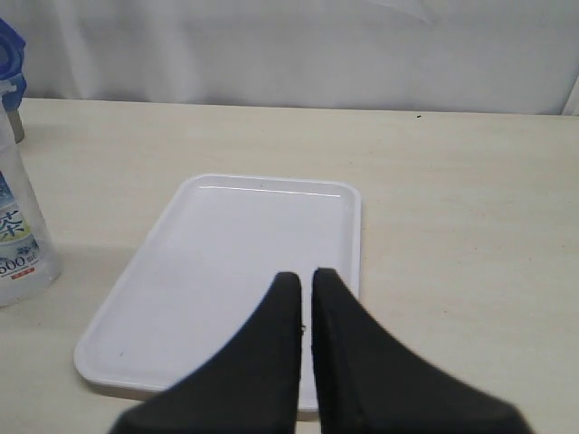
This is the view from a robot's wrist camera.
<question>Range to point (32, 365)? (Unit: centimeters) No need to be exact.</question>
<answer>It's about 33 centimeters away.</answer>
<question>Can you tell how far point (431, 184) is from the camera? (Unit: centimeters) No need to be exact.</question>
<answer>Looks like 52 centimeters.</answer>
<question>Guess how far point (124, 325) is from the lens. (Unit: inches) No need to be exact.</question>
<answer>Looks like 14 inches.</answer>
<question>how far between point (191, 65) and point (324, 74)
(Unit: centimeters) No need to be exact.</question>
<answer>My estimate is 21 centimeters.</answer>
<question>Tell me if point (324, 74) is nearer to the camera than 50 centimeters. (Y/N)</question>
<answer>N</answer>
